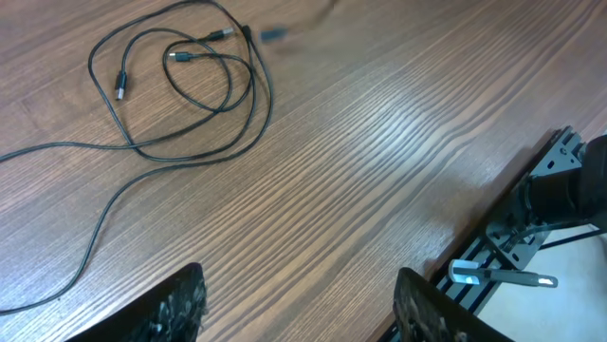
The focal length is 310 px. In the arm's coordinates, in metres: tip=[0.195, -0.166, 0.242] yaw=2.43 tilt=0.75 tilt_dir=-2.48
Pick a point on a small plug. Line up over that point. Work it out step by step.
Small plug: at (120, 79)
Spot straight below the gripper: (260, 264)
Gap right in the image ~ -0.169 m
Gap up in the image ~ 0.202 m
Image right, in the arm's axes = (cos(yaw), sin(yaw)) = (cos(2.43), sin(2.43)) = (-0.757, 0.653)
Image up, in the arm's axes = (-sin(yaw), cos(yaw)) = (-0.653, -0.757)
Move = gap right * image right + gap up * image up = -0.169 * (-0.757, 0.653) + 0.202 * (-0.653, -0.757) = (-0.004, -0.263) m
Target = tip + move = (0.195, -0.166) + (-0.004, -0.263) = (0.191, -0.429) m
Distance to move = sqrt((-0.004)**2 + (-0.263)**2) = 0.263 m
Already lined up (within 0.02 m)? 0.263 >= 0.02, so no
